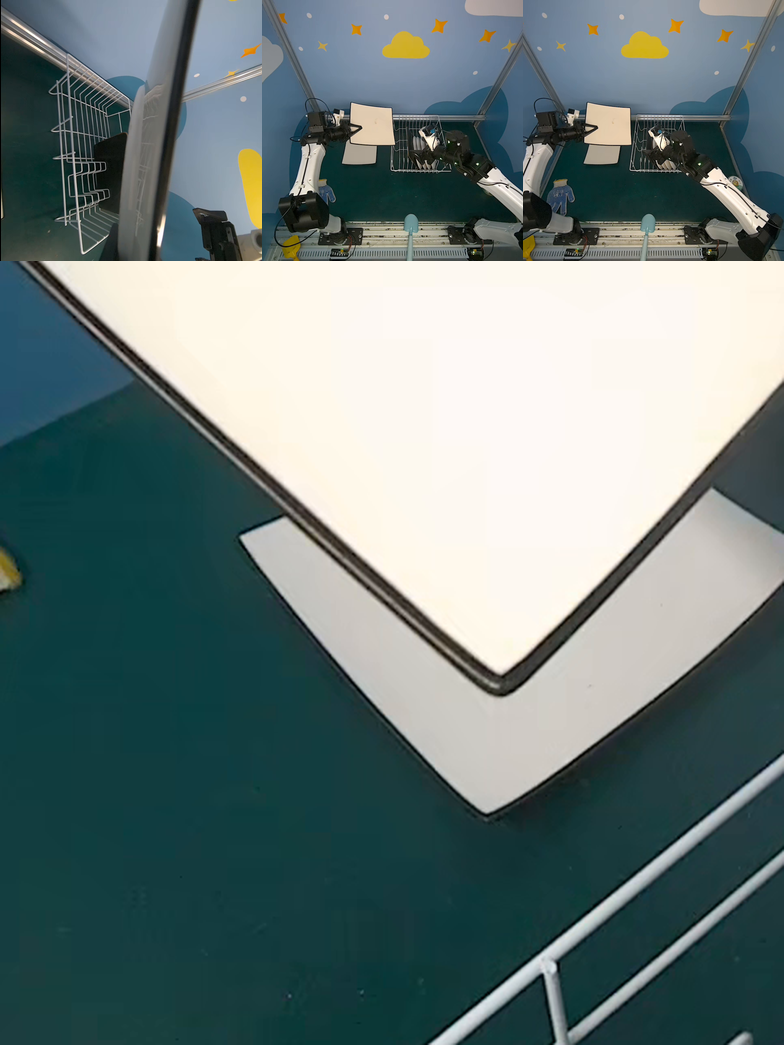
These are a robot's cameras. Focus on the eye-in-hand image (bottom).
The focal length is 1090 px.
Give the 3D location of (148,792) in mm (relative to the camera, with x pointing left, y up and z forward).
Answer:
(104, -58, 544)

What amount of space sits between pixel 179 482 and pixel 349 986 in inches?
12.31

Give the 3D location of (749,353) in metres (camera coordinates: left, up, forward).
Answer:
(-0.076, 0.060, 0.219)

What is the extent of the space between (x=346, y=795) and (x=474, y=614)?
31.2 centimetres

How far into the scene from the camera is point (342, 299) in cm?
23.7

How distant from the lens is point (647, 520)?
21.5 cm

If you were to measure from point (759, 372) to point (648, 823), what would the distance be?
291 millimetres

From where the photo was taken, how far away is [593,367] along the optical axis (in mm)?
225

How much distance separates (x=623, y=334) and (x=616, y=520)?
0.039 meters

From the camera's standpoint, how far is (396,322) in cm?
23.5

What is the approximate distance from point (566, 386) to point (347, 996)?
0.999 ft

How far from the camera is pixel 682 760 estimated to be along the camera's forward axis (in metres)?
0.493

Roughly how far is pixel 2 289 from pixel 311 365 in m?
0.555

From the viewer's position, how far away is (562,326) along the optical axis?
22.8 centimetres

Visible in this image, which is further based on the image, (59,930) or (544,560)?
(59,930)

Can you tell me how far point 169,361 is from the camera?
9.48 inches

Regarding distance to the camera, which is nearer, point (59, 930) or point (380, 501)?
point (380, 501)

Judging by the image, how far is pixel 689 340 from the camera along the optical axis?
0.729ft

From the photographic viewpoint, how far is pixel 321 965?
0.475m

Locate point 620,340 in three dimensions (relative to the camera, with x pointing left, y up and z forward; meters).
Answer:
(-0.049, 0.063, 0.225)
